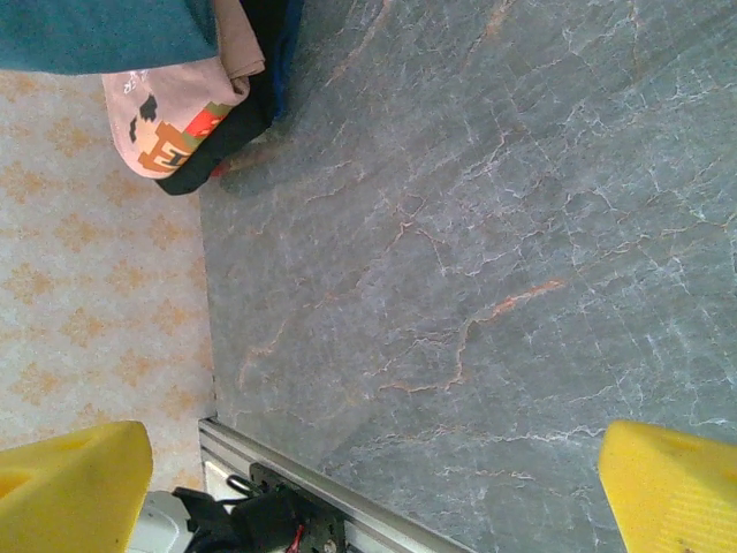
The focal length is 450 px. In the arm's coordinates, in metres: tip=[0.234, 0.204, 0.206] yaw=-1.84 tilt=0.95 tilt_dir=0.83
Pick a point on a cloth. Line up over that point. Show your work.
Cloth: at (165, 110)
Where the gripper would land: (689, 327)
Error right in the image ≈ -0.396 m
Error up in the image ≈ 0.166 m
Image right, in the arm's axes = (cos(yaw), sin(yaw)) = (cos(-1.84), sin(-1.84)) = (-0.266, -0.964)
Image up, in the arm's axes = (-sin(yaw), cos(yaw)) = (0.964, -0.266)
Move = error right × image right + error up × image up = -0.396 × (-0.266, -0.964) + 0.166 × (0.964, -0.266) = (0.265, 0.338) m
New position = tip + move = (0.234, 0.204) + (0.265, 0.338) = (0.499, 0.542) m
Length of the move = √(0.265² + 0.338²) = 0.429 m
Lined up before the move (within 0.02 m)? 0.429 ≥ 0.02, so no
